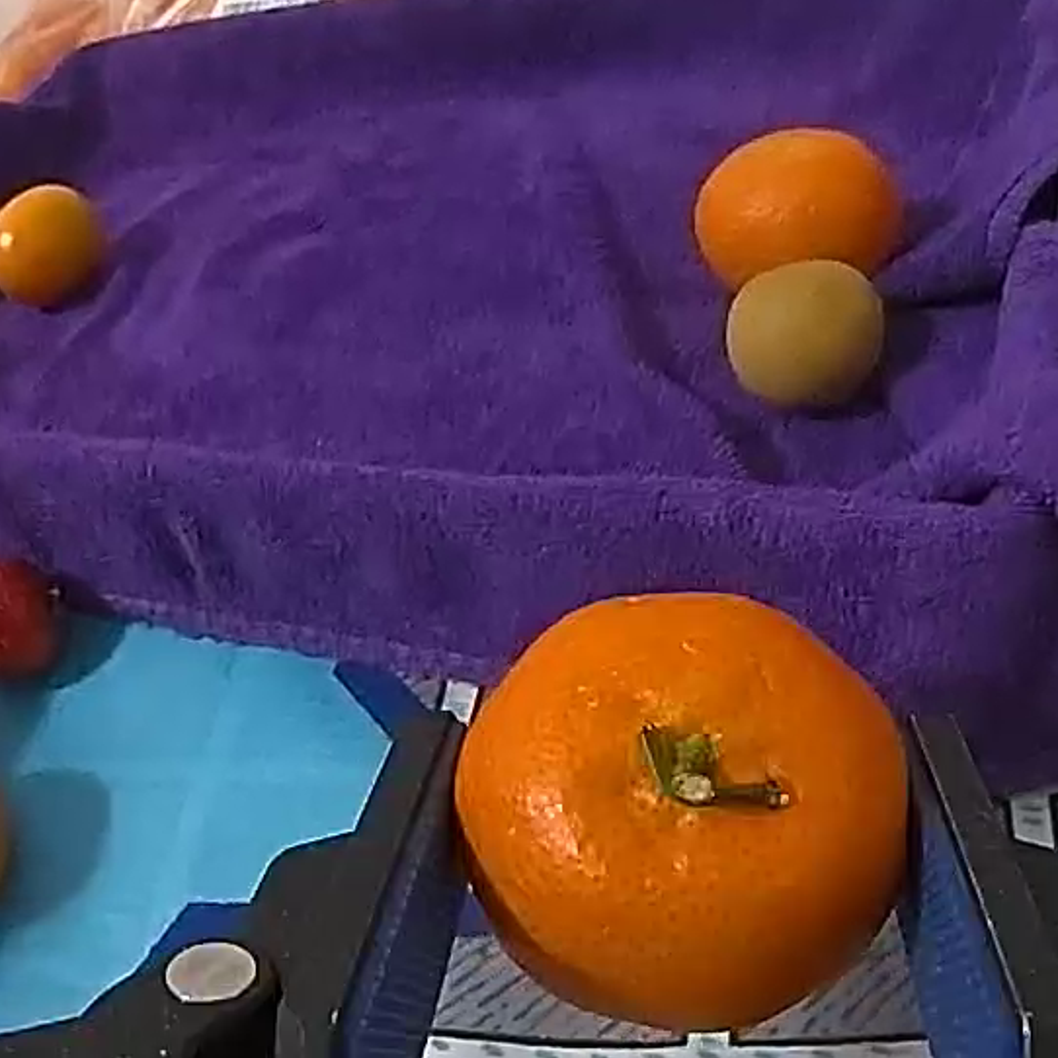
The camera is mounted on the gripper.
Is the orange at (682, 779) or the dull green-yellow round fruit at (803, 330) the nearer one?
the orange

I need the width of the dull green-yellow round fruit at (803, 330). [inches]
1.1in

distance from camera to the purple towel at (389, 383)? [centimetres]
24.5cm

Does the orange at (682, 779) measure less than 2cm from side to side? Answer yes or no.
no

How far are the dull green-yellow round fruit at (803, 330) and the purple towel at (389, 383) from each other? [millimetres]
91mm

